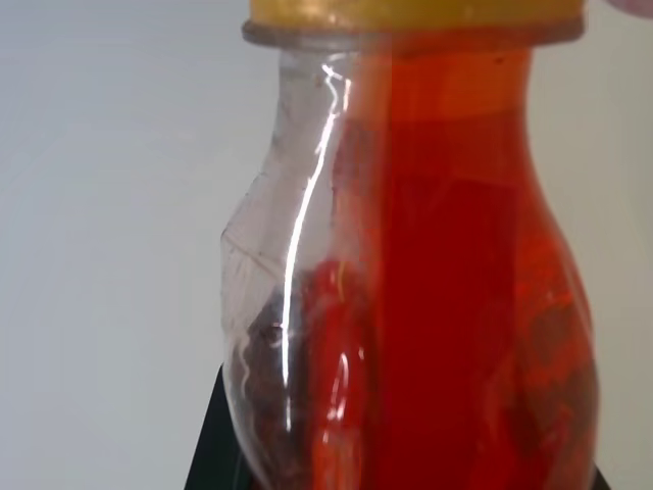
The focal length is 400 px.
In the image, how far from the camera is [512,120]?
230 millimetres

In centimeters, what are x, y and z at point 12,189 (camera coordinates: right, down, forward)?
(-23.8, -4.4, 30.2)

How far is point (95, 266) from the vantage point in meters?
0.302

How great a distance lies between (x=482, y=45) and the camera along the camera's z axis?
0.225 metres

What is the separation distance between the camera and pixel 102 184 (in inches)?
11.82

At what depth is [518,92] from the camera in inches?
9.08

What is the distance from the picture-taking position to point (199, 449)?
0.062m

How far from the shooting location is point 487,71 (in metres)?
0.227

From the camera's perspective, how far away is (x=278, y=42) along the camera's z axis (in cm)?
23.2

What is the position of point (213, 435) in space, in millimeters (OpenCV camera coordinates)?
(-17, 29, 61)

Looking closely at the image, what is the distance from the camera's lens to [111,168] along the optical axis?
0.987 feet

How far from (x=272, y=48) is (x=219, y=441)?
0.744 feet

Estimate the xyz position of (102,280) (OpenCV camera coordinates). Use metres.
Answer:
(-0.169, 0.025, 0.301)
